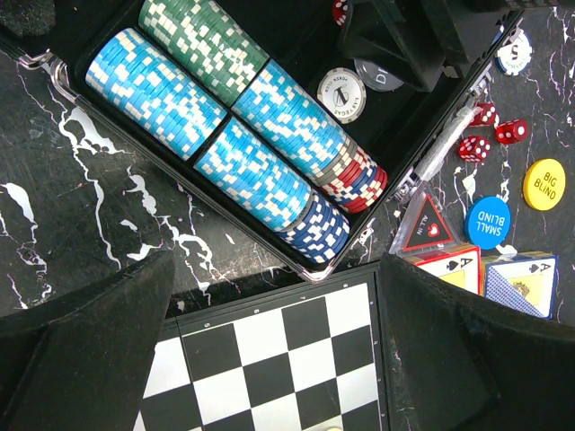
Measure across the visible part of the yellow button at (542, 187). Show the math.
Physical span ≈ 5.0 cm
Opposite edges: (537, 208), (551, 159)
Span in pixels = √((551 - 537)² + (208 - 159)²) = 51 px
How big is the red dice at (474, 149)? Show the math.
Physical span ≈ 2.3 cm
Opposite edges: (461, 143), (486, 155)
Span in pixels = √((486 - 461)² + (155 - 143)²) = 28 px
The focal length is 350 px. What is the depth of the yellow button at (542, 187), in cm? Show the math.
Depth = focal length × physical span / span in pixels = 350 × 5.0 / 51 = 34.3 cm
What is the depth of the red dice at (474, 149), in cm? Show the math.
Depth = focal length × physical span / span in pixels = 350 × 2.3 / 28 = 28.7 cm
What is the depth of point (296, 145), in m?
0.219
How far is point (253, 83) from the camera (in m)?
0.201
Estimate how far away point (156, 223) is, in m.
0.242
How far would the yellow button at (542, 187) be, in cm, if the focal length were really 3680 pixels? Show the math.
Depth = focal length × physical span / span in pixels = 3680 × 5.0 / 51 = 360.8 cm
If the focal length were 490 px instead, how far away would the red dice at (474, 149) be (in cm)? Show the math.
Depth = focal length × physical span / span in pixels = 490 × 2.3 / 28 = 40.2 cm
